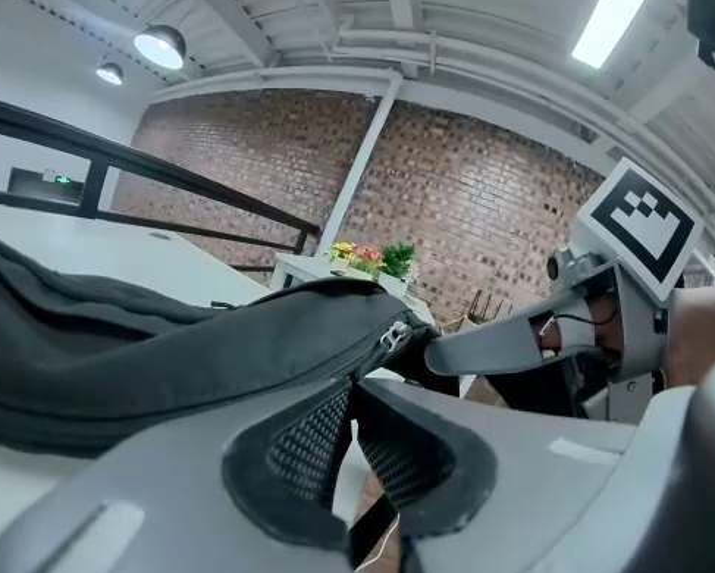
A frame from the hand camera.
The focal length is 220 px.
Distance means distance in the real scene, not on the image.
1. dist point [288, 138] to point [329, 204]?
0.92 meters
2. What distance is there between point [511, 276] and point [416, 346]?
1.79 meters
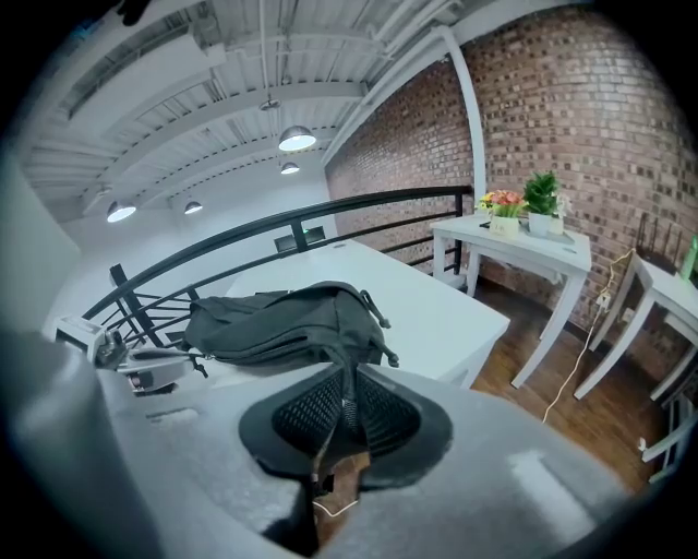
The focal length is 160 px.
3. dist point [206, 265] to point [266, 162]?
4.02 meters
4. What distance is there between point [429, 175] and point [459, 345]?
2.12 meters
